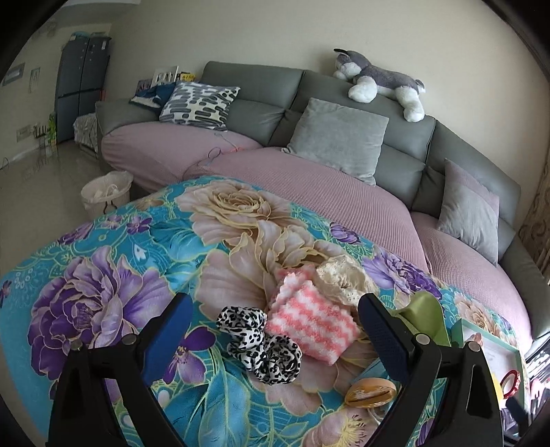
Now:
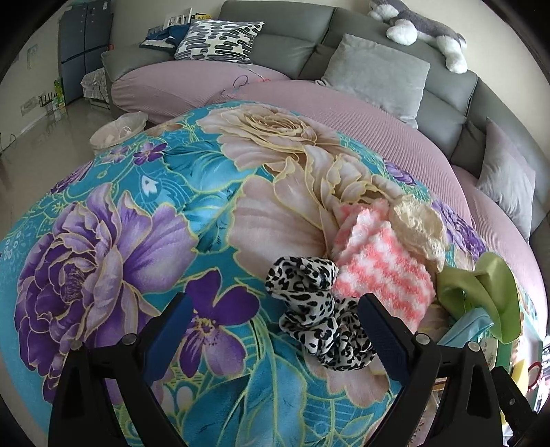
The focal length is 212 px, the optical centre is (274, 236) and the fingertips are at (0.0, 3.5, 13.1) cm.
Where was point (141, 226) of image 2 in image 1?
[134, 282]
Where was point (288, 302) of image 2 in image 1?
[230, 334]
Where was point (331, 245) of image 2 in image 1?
[269, 300]
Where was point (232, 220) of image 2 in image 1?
[199, 282]
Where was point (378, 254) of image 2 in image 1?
[301, 304]
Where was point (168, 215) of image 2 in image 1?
[154, 276]
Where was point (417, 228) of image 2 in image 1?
[341, 282]
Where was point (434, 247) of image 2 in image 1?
[348, 296]
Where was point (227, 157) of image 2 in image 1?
[196, 234]
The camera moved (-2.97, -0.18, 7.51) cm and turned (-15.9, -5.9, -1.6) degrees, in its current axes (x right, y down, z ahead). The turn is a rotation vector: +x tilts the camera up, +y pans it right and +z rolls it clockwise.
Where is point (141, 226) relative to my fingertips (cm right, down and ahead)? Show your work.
In image 1: (134, 282)
Lens distortion: too large to triangulate
Estimated depth ~ 15.4 cm
Right of the camera ~ -11.3 cm
Down from the camera ~ -0.9 cm
From the fingertips = (right, down, depth) - fingertips = (-11.3, -0.9, 15.4) - (0.0, 3.5, 13.1) = (-11.3, -4.4, 2.3) cm
Between the fingers? no
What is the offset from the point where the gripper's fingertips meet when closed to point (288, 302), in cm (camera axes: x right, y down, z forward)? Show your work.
In image 1: (230, 334)
Lens distortion: too large to triangulate
Estimated depth ~ 11.3 cm
Right of the camera ~ 0.8 cm
Down from the camera ~ 3.7 cm
From the fingertips = (right, down, depth) - fingertips = (0.8, 3.7, 11.3) - (0.0, 3.5, 13.1) = (0.8, 0.2, -1.8) cm
Between the fingers? yes
